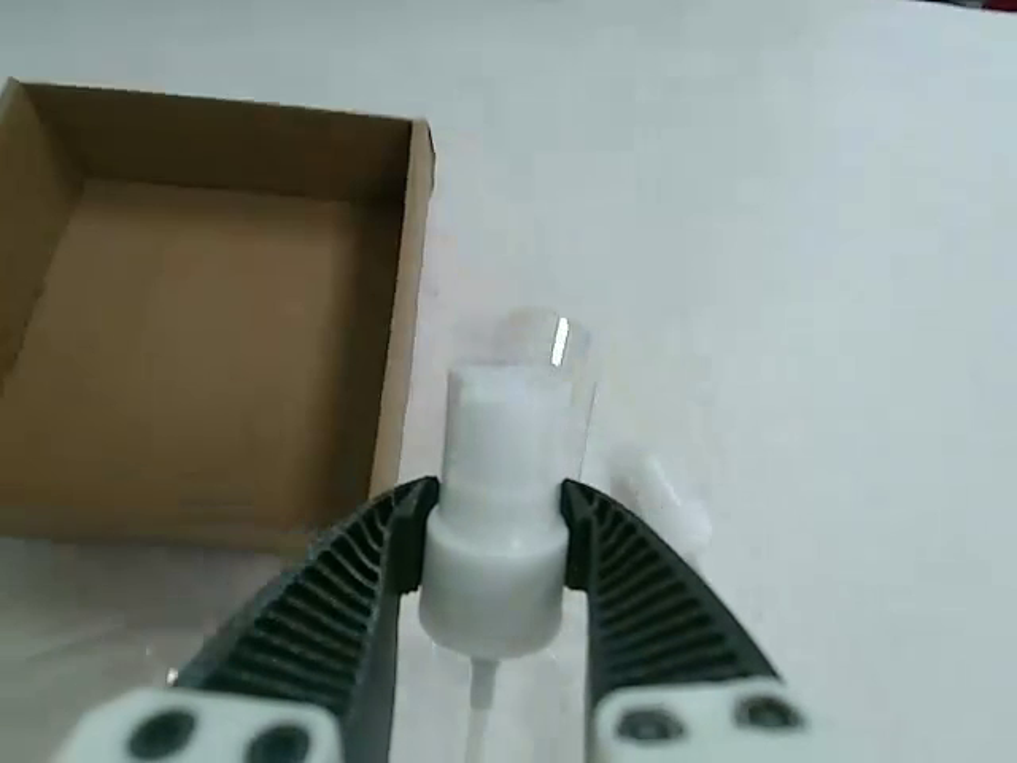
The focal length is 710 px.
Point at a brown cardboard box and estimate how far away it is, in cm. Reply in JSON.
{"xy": [210, 258], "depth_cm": 28.6}
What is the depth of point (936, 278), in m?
0.327
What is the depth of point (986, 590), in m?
0.274
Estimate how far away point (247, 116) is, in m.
0.269
